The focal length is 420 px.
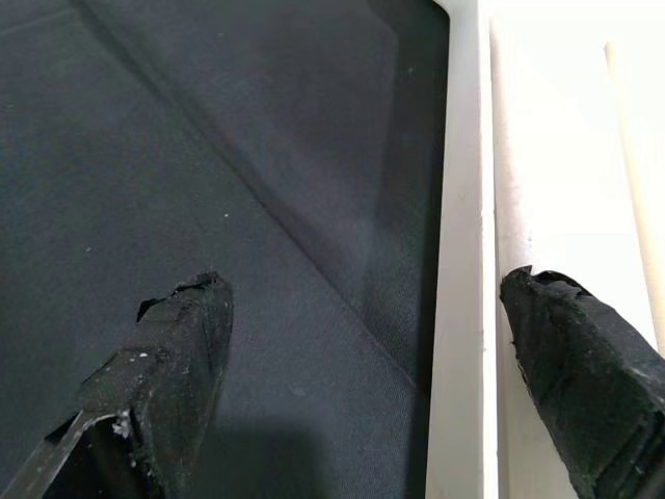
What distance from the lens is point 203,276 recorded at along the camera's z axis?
0.100 meters

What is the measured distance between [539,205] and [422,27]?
0.141 meters

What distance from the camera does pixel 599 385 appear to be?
2.72 inches

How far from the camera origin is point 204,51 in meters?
0.193

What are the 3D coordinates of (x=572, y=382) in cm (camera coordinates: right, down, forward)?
(4.3, 2.5, 7.5)

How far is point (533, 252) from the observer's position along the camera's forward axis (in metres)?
0.118

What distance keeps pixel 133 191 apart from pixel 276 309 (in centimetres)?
7.1

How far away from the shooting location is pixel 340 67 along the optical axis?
0.663ft

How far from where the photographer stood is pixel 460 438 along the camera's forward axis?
0.091m

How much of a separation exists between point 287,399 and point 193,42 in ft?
0.538

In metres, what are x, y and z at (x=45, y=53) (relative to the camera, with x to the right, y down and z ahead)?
(-0.123, -0.082, 0.179)

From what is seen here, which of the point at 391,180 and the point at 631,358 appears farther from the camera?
the point at 391,180

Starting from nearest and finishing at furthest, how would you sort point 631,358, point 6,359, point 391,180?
point 631,358 < point 6,359 < point 391,180

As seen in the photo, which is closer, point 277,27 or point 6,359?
point 6,359

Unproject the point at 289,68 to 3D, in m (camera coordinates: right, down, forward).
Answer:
(-0.020, -0.083, 0.196)

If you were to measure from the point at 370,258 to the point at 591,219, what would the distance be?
7.4 cm

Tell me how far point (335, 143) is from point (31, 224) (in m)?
0.118

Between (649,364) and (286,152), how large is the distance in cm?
14.2

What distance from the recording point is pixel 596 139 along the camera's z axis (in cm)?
15.1

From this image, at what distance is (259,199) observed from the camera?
0.540 ft

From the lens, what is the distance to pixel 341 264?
157 mm

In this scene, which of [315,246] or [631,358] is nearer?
[631,358]

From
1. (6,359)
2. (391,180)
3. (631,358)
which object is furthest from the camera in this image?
(391,180)
